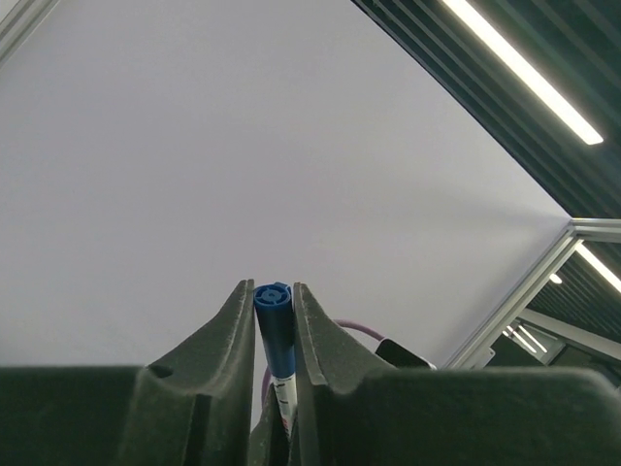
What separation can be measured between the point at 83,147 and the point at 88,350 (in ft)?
1.256

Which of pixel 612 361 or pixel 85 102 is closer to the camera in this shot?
pixel 85 102

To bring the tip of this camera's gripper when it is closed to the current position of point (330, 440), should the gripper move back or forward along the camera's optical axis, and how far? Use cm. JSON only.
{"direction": "back", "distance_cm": 9.6}

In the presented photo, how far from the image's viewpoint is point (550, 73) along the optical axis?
8.128 feet

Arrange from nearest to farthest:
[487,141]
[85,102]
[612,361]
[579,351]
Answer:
[85,102], [487,141], [612,361], [579,351]

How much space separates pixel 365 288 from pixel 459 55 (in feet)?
8.362

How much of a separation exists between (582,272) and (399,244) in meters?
3.971

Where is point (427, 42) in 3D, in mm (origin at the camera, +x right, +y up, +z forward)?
(806, 1325, 2954)

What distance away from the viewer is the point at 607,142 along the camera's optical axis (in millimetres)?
2579

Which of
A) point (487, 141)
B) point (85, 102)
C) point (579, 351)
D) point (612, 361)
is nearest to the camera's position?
point (85, 102)

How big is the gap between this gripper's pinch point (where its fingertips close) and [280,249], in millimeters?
651

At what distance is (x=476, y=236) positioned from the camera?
33.40 inches

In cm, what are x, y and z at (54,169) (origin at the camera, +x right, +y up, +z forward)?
(-47.1, 11.7, 73.4)

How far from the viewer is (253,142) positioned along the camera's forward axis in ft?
2.554

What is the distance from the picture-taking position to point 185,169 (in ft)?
2.512

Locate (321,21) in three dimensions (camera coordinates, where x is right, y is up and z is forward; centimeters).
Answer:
(1.9, 39.3, 77.9)

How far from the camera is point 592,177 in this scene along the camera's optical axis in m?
2.872

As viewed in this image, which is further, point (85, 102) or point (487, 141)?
point (487, 141)

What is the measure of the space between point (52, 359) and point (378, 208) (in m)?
0.685

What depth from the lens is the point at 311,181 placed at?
31.40 inches

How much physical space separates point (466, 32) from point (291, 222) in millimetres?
2423

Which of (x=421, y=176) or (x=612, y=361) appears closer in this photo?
(x=421, y=176)

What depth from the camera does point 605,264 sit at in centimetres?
370.7

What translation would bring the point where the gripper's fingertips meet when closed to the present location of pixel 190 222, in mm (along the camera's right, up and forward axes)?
(-214, 40, 624)

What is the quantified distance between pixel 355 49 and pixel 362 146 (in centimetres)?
17.9

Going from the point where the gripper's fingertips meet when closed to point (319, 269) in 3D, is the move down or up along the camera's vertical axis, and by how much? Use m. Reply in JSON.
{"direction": "down", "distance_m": 0.050}

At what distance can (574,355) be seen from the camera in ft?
16.216
